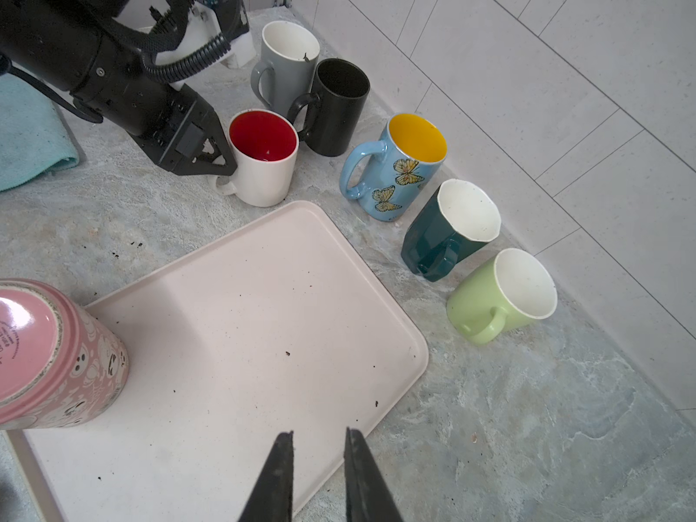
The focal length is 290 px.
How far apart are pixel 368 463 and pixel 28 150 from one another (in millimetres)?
479

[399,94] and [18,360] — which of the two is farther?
[399,94]

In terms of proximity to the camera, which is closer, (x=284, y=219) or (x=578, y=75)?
(x=284, y=219)

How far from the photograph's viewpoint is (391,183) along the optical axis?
40.0 centimetres

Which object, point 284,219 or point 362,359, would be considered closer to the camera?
point 362,359

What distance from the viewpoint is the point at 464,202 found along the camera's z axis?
0.395 m

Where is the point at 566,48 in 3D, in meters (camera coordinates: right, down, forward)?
(0.281, -0.258, 0.434)

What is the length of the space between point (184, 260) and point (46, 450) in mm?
197

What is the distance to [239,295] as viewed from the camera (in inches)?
13.11

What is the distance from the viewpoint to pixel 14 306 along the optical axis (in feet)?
0.528

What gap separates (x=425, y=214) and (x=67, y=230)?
415 mm

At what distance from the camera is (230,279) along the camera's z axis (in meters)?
0.338

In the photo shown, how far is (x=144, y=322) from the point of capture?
284 millimetres

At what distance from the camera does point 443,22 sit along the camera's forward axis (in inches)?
20.20

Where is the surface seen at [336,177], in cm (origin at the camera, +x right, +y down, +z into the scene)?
(-2.1, -12.2, 47.7)

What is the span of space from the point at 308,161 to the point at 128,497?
436mm

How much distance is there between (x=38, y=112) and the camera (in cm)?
33.5

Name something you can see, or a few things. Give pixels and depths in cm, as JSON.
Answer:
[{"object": "pale pink tray", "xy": [254, 338], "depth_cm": 31.7}, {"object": "pink mug", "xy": [6, 357], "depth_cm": 15.2}]
